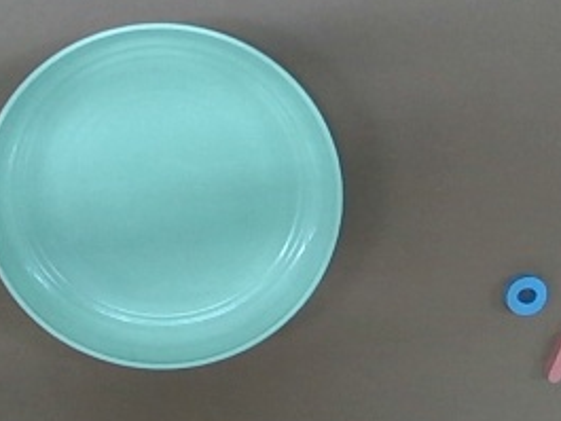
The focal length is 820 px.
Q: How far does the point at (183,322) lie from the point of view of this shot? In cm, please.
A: I'd estimate 48 cm.
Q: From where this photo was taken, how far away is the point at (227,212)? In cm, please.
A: 47 cm.
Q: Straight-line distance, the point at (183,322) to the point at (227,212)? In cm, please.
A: ~7 cm
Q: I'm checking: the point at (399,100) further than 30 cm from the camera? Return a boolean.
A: true
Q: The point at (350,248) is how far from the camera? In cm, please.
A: It's about 49 cm away.
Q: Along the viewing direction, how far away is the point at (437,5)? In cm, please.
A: Somewhere near 45 cm.
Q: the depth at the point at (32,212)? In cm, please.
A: The depth is 45 cm.
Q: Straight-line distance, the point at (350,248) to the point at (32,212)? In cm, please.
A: ~19 cm
